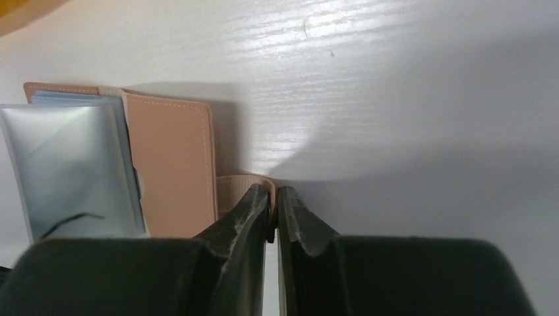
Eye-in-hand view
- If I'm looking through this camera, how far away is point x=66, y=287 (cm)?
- 3 centimeters.
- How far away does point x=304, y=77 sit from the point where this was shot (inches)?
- 5 inches.
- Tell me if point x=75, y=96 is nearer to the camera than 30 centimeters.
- Yes.
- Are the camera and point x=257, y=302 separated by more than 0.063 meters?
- Yes.
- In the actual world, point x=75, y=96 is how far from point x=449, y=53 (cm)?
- 21 centimeters.
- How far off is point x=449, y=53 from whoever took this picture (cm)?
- 11 centimeters.
